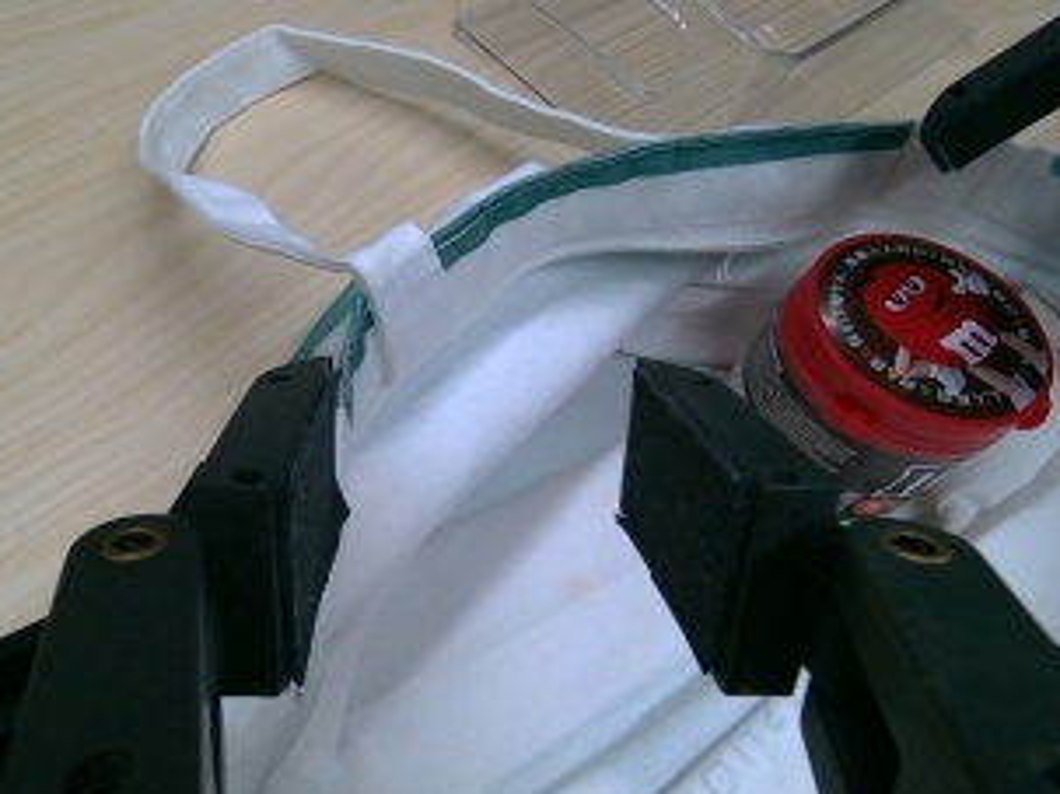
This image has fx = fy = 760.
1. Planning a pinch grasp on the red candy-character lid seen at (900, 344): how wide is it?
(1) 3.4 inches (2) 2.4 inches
(2)
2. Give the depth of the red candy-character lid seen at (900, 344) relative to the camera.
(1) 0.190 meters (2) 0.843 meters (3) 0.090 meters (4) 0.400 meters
(1)
